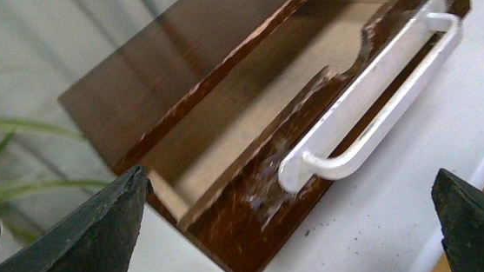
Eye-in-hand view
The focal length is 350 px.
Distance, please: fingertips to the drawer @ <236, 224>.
Distance from the fingertips to the drawer @ <236, 224>: 12.1 cm.
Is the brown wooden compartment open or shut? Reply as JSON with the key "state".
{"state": "open"}
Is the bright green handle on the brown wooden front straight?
The handle is white, not green.
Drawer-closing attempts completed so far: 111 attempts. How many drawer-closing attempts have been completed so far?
So far, 111 attempts have been completed.
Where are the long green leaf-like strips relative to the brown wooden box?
The green leaf-like strips are to the left of the brown wooden box.
